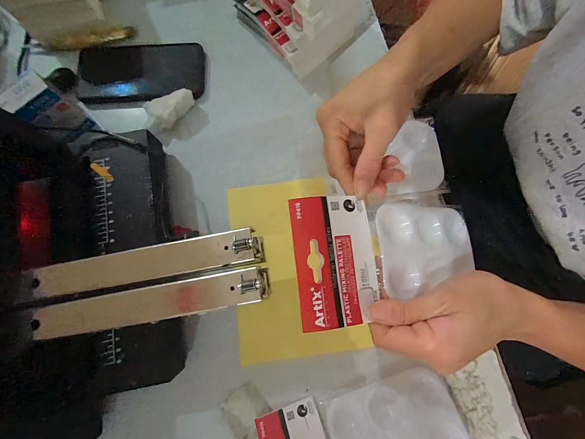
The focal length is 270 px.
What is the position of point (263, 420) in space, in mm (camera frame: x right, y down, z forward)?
(-30, 205, 272)

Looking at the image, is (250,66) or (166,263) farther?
(250,66)

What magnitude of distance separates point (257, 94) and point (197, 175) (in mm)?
133

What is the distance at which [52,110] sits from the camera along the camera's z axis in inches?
11.57

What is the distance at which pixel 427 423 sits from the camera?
0.252m

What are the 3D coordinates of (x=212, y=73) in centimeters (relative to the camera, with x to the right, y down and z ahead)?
(-10.6, -19.4, 35.5)

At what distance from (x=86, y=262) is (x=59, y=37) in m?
0.349

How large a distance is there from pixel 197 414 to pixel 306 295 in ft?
0.657

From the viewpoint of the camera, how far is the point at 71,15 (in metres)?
0.362

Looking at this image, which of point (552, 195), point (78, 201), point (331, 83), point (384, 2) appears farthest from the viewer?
point (384, 2)

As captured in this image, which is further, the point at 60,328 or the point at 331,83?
the point at 331,83

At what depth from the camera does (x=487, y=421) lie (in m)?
0.272

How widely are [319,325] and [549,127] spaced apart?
10.08 inches

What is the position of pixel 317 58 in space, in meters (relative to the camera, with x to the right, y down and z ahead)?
(0.033, -0.212, 0.349)

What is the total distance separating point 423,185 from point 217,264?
0.783 ft

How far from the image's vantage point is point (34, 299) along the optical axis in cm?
20.4

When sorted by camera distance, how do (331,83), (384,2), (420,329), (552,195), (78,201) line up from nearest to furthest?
(420,329), (552,195), (78,201), (331,83), (384,2)

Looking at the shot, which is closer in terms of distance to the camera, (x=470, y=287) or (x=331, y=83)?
(x=470, y=287)

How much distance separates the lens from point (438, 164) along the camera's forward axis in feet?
1.015

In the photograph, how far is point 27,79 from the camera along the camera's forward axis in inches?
11.11

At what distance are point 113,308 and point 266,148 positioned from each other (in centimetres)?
22.9

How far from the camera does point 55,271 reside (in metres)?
0.206

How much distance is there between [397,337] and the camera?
7.37 inches
